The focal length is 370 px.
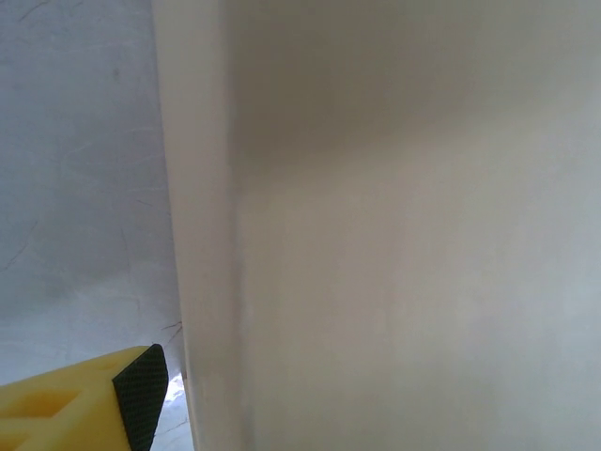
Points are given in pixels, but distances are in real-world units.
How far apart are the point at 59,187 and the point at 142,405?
0.066 meters

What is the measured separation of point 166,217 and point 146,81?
42mm

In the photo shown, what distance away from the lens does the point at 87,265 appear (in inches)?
4.43

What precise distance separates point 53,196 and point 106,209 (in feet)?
0.046

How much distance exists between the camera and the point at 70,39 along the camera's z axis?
0.100m

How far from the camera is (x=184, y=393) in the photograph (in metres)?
0.133

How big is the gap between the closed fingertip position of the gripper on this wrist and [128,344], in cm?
6.4

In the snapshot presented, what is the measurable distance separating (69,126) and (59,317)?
0.189 ft

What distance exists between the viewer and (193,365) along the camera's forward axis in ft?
0.417

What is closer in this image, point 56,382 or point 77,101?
point 56,382

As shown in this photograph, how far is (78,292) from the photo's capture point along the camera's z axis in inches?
4.45

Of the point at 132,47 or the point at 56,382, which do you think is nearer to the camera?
the point at 56,382

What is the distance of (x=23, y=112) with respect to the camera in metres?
0.099

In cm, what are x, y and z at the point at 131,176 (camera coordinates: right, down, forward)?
(-5.0, -1.5, 11.3)

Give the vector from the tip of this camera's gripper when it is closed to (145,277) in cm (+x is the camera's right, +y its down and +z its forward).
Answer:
(-5.0, -1.9, 2.7)

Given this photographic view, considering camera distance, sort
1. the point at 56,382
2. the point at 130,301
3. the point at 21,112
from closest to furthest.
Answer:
the point at 56,382
the point at 21,112
the point at 130,301

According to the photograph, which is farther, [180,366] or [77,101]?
[180,366]

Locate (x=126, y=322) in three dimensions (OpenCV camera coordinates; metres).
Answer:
(-0.056, 0.032, 0.121)

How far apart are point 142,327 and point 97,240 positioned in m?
0.033

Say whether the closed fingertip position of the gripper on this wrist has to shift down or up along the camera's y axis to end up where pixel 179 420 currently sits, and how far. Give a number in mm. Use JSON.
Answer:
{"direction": "down", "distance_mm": 36}

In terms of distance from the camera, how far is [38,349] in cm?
11.2

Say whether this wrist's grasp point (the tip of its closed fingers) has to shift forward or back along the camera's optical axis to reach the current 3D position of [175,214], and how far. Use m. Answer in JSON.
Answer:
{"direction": "forward", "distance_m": 0.025}

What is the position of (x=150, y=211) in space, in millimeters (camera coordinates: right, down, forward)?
(-46, -5, 117)

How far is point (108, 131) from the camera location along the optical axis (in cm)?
10.8

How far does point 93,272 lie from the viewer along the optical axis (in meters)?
0.114

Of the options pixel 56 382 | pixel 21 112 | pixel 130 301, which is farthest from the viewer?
pixel 130 301
